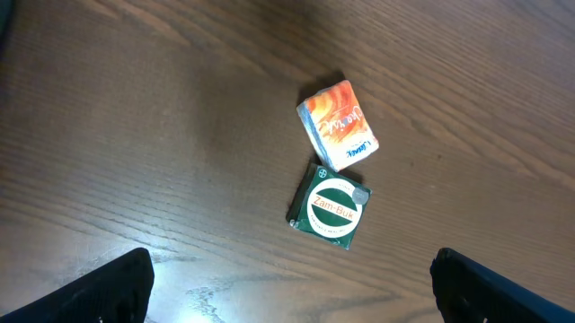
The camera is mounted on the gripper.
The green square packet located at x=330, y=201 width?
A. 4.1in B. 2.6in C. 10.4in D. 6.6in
B.
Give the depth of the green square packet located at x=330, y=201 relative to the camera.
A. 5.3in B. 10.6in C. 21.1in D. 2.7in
B.
